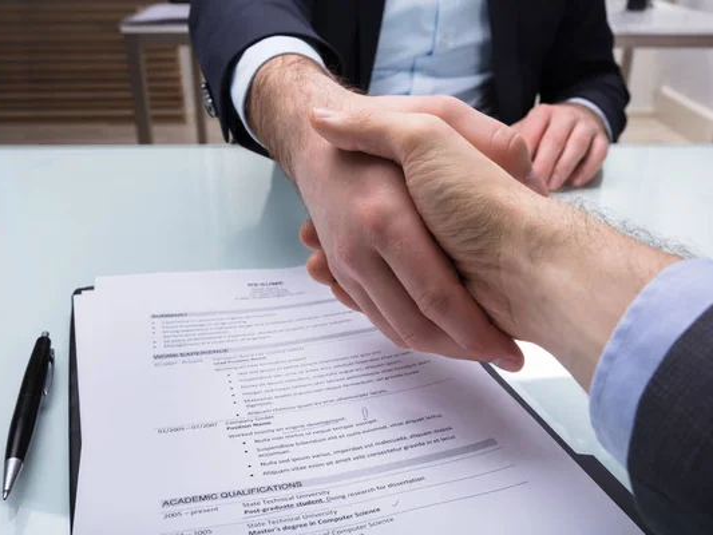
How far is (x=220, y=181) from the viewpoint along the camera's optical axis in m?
0.80

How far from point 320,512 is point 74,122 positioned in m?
3.44

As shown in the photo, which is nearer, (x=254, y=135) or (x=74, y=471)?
(x=74, y=471)

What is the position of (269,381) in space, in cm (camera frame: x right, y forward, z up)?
(-6, 45, -8)

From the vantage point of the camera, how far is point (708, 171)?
2.79 feet

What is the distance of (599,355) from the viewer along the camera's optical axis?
14.4 inches

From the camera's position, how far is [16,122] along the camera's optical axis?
11.1 feet

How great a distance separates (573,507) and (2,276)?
508 millimetres

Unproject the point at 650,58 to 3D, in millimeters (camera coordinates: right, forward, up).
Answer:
(1465, 3317, 1042)

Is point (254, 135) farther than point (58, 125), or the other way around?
point (58, 125)

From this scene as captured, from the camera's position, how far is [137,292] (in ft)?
1.81

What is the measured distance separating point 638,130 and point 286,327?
10.4ft

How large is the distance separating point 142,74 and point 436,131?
5.75 ft

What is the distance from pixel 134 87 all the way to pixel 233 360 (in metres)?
1.76

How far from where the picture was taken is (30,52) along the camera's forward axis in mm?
3314

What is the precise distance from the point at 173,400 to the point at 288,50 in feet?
1.25

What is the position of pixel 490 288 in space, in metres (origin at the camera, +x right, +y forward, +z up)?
(0.09, 0.47, -0.01)

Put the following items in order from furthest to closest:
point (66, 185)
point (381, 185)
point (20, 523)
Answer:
point (66, 185)
point (381, 185)
point (20, 523)

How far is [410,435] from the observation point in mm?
416

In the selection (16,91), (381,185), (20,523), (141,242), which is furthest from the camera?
(16,91)

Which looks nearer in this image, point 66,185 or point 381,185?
point 381,185

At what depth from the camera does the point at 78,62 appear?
3323mm

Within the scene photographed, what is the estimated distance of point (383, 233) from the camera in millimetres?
452
